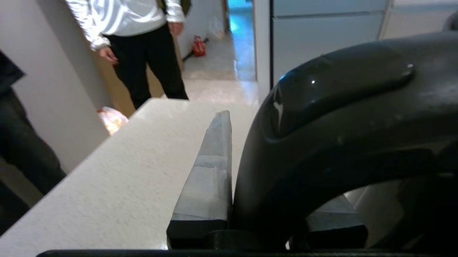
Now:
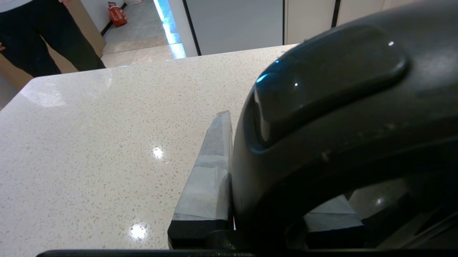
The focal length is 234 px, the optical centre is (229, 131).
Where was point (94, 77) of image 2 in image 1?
[209, 110]
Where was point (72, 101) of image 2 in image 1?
[189, 129]
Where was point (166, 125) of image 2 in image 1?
hidden
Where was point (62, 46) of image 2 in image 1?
[158, 69]
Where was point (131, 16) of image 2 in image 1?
[210, 49]
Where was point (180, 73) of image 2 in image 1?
hidden
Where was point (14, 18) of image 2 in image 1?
[133, 42]
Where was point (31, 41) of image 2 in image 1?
[138, 61]
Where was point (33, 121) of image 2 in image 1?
[154, 140]
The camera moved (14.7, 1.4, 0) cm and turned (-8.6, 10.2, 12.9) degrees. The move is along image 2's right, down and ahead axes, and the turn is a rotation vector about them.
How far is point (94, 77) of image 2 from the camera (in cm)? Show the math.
In image 1: (209, 110)
Lens distortion: small
Corrected for the turn = (209, 110) rotated by (8.6, -10.2, -12.9) degrees = (157, 83)
Disparity in x = 157 − 94 = 63 px
Pixels from centre = 157 − 229 = -72 px
Depth = (focal length × move right − pixels from centre × move ahead) / disparity = (234 × 14.7 − (-72) × 0) / 63 = (3439.8 − 0) / 63 = 3439.8 / 63 = 54.6 cm
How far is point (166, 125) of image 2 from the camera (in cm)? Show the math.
In image 1: hidden, so can't triangulate
Depth by eye ≈ 39.8 cm
